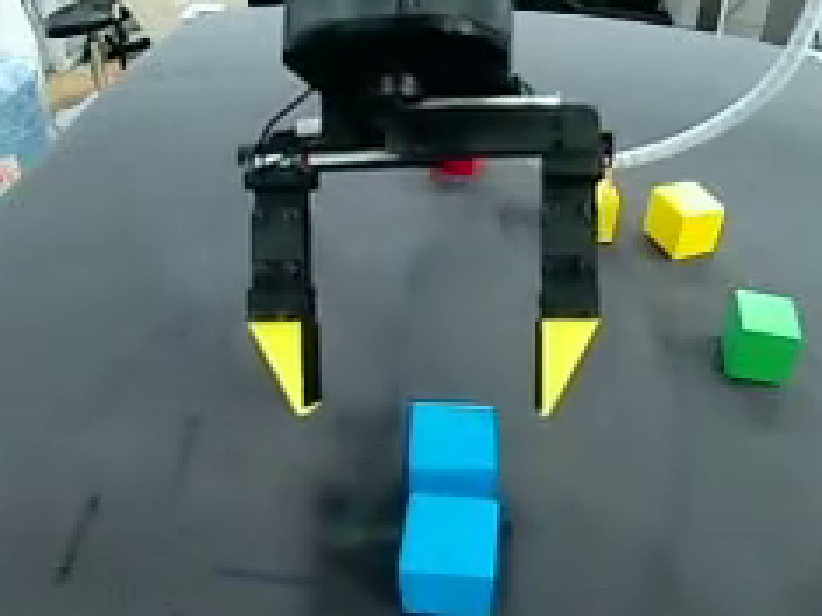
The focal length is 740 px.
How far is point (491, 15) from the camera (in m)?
0.18
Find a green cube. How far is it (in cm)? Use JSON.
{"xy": [767, 327], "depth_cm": 31.4}
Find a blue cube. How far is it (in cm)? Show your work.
Position in the image: (449, 554)
Edges: (400, 552), (494, 561)
Apparent span = √((494 - 400)² + (561 - 552)²) = 94 px
Physical span ≈ 3.0 cm
Distance = focal length · physical span / apparent span = 740 · 3.0 / 94 = 23.6 cm
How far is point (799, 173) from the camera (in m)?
0.48
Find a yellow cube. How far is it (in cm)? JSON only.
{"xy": [680, 211], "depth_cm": 37.6}
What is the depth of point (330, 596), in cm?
24.7
